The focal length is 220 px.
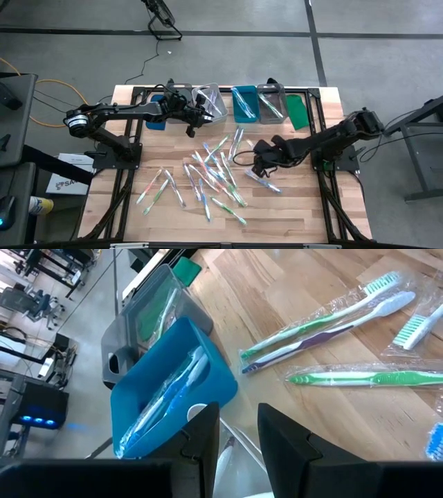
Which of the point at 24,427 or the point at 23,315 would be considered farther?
the point at 23,315

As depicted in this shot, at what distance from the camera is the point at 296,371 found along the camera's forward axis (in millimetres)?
258

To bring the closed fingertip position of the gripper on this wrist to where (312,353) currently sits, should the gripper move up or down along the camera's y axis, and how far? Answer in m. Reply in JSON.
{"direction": "up", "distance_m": 0.044}

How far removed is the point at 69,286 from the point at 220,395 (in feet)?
18.814

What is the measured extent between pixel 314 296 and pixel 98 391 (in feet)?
9.091

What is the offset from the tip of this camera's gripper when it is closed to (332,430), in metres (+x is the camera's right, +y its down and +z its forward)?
(0.095, 0.034, 0.104)

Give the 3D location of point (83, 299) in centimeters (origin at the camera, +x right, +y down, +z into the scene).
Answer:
(-277.7, -150.5, 441.4)

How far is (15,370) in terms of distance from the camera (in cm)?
339.9

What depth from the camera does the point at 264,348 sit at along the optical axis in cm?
29.9

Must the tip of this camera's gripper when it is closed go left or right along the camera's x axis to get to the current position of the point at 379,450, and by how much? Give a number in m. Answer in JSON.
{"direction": "right", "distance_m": 0.121}

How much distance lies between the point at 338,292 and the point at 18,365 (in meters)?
4.571

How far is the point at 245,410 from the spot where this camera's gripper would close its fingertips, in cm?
17.5

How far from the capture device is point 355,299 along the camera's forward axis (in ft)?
0.806

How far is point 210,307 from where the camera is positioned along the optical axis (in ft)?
1.329

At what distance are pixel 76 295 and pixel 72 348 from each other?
1.949m

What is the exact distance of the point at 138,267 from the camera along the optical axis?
183.4 cm

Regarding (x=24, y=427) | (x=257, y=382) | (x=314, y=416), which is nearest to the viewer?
(x=314, y=416)

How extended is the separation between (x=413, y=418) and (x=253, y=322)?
0.216 m

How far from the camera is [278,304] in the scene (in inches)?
12.21

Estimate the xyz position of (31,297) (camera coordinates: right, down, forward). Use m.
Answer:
(-3.722, -1.505, 4.291)

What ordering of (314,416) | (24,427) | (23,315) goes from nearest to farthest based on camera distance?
(314,416) < (24,427) < (23,315)

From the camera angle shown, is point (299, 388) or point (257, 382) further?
point (257, 382)

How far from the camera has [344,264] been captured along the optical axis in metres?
0.269

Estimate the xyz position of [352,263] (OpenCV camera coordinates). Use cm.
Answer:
(15.3, -13.4, 26.4)

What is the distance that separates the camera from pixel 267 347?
11.64 inches

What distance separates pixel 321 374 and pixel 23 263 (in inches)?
230.06

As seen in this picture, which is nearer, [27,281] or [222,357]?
[222,357]
